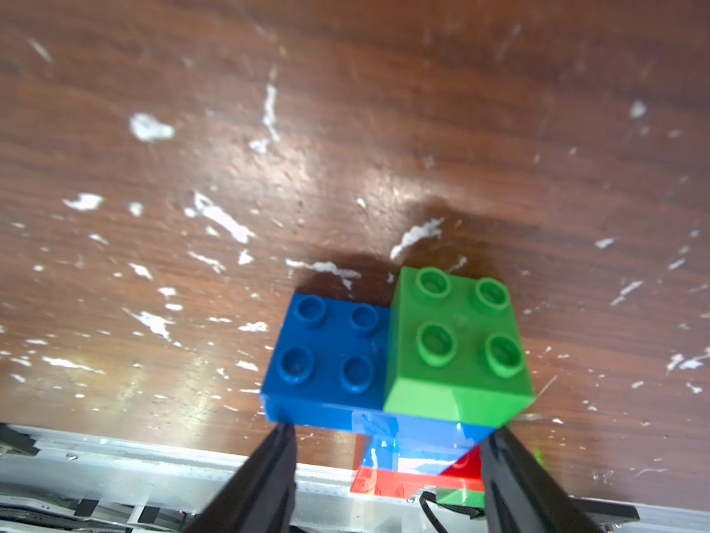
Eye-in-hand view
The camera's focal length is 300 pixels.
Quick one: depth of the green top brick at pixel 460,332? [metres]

It's roughly 0.074 m from the lens.

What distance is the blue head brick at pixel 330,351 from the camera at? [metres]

About 0.087 m.

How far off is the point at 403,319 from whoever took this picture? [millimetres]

It's about 75 mm away.

